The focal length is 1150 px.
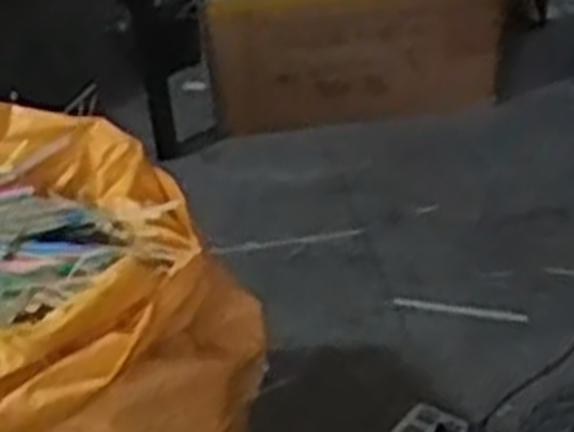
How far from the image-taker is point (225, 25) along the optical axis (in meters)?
2.204

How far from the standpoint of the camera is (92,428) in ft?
3.968

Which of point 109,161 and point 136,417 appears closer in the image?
point 136,417

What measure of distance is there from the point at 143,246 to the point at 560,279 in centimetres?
99.1

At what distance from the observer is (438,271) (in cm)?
212.4

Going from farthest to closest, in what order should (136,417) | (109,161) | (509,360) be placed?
1. (509,360)
2. (109,161)
3. (136,417)

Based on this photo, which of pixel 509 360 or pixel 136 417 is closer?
pixel 136 417

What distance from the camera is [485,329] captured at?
2.056 metres

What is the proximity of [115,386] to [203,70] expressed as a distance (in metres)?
1.291

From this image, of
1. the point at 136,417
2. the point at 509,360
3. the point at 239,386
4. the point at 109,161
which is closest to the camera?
the point at 136,417

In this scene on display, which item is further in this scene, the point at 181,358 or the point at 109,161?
the point at 109,161

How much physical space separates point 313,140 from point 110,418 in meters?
1.052

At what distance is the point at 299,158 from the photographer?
220.3cm

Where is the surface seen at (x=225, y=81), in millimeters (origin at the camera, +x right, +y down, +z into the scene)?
(-122, -267, 2328)

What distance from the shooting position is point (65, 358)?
1218 mm

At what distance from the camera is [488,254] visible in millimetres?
2169

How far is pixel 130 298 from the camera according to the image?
1.274 metres

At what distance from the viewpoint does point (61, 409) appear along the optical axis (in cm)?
119.9

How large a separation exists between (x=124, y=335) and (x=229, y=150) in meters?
0.988

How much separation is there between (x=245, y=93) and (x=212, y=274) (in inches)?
38.55

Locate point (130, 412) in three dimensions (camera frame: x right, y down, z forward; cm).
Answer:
(-16.7, 21.0, 123.2)

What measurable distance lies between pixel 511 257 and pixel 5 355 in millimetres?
1211

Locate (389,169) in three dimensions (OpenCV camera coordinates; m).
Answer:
(0.191, -0.086, 2.150)
